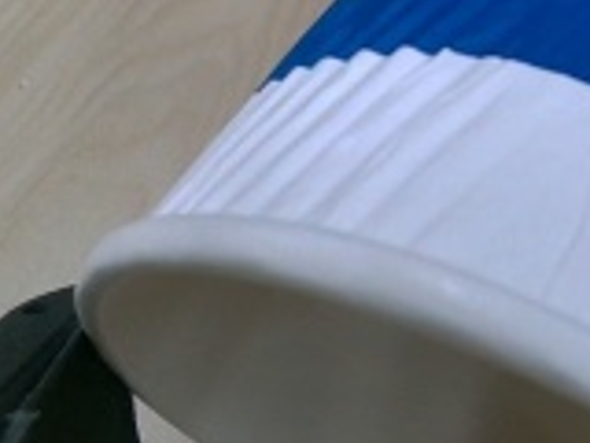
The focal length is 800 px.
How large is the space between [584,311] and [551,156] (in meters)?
0.012

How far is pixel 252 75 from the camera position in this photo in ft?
0.835

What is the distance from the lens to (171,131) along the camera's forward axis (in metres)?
0.239

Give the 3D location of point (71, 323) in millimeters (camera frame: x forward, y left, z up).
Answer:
(87, 23, -11)

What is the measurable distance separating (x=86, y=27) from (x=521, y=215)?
0.228 metres

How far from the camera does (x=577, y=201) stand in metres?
0.053

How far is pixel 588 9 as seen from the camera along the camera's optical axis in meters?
0.063

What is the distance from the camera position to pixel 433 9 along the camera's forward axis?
68mm

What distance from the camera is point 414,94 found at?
0.061 meters

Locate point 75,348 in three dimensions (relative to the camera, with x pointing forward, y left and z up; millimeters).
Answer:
(85, 22, -13)

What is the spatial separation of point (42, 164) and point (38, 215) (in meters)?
0.017

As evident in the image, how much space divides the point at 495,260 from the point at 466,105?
0.014 meters

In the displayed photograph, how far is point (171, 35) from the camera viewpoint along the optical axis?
10.23 inches

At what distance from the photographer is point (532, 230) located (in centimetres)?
5.1

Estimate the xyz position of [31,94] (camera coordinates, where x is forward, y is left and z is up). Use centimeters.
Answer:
(24.1, 7.4, 3.6)

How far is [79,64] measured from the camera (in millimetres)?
250
